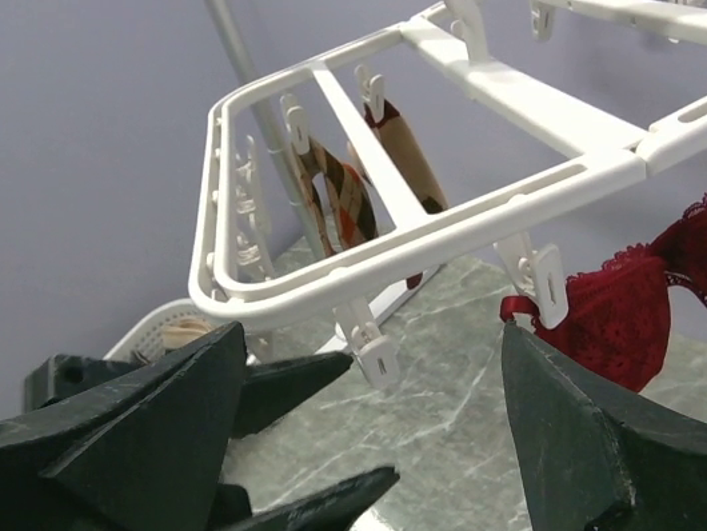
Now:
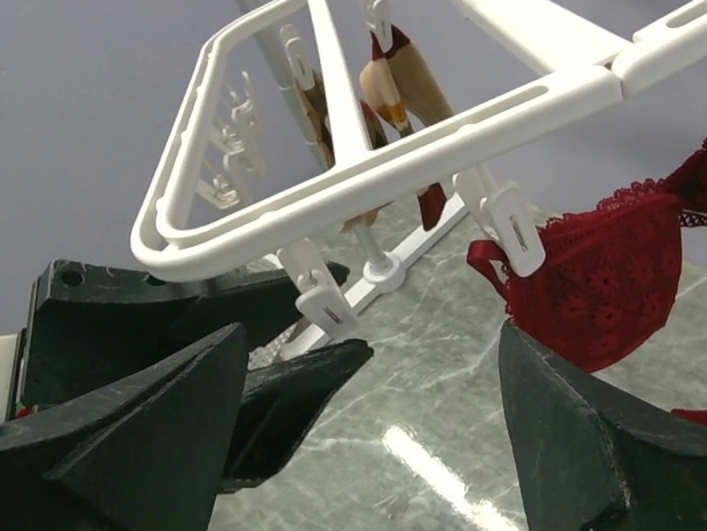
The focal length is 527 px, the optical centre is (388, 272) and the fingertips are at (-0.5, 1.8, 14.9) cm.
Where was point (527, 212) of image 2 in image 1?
[560, 272]
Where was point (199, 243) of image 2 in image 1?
[268, 297]
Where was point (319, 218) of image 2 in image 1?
[384, 275]
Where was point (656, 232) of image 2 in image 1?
[652, 290]
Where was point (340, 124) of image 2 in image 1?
[389, 190]
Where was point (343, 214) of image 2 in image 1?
[403, 272]
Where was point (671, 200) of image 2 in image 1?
[660, 262]
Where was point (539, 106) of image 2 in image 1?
[582, 181]
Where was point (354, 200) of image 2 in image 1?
[415, 260]
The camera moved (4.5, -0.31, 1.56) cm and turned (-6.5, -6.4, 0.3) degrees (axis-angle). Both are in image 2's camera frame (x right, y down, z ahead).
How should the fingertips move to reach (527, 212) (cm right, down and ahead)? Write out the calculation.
Same point in image 1: (560, 272)
Lens distortion: small
Corrected for the turn = (560, 272) rotated by (6.5, 6.4, -0.3) degrees = (629, 209)
Parallax in x = 629 - 527 = 102 px
Pixels from centre = 629 - 388 = 241 px
Depth = (focal length · move right - pixels from centre · move ahead) / parallax = (527 · 4.5 - 241 · 1.56) / 102 = (2371.5 - 375.96) / 102 = 1995.54 / 102 = 19.6 cm
Right of the camera = (x - centre x) · depth / focal length = (527 - 388) · 19.6 / 527 = 5.2 cm
Down from the camera = (y - centre y) · depth / focal length = (212 - 272) · 19.6 / 527 = -2.2 cm
Offset = (right, down, depth) - fingertips = (5.2, -2.2, 19.6) - (-0.5, 1.8, 14.9) = (5.7, -4.0, 4.7) cm
Between the fingers? no
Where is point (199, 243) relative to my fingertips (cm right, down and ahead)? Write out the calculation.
Same point in image 1: (268, 297)
Lens distortion: small
Corrected for the turn = (268, 297) rotated by (6.5, 6.4, -0.3) degrees = (329, 238)
Parallax in x = 329 - 199 = 130 px
Pixels from centre = 329 - 388 = -59 px
Depth = (focal length · move right - pixels from centre · move ahead) / parallax = (527 · 4.5 - (-59) · 1.56) / 130 = (2371.5 - (-92.04)) / 130 = 2463.54 / 130 = 19.0 cm
Right of the camera = (x - centre x) · depth / focal length = (199 - 388) · 19.0 / 527 = -6.8 cm
Down from the camera = (y - centre y) · depth / focal length = (243 - 272) · 19.0 / 527 = -1.0 cm
Offset = (right, down, depth) - fingertips = (-6.8, -1.0, 19.0) - (-0.5, 1.8, 14.9) = (-6.3, -2.8, 4.1) cm
Between the fingers? no
